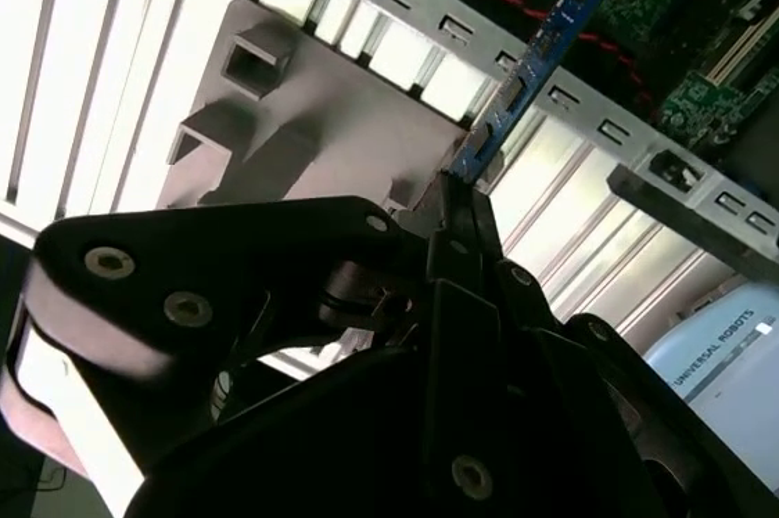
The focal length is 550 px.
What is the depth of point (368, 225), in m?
0.113
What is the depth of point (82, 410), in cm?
7.3
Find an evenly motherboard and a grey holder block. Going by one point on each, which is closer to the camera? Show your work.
Evenly motherboard: pixel (721, 4), depth ≈ 26.0 cm
Grey holder block: pixel (259, 53), depth ≈ 32.0 cm
Comparison: 26.0 < 32.0
Answer: evenly motherboard
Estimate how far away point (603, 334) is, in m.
0.124
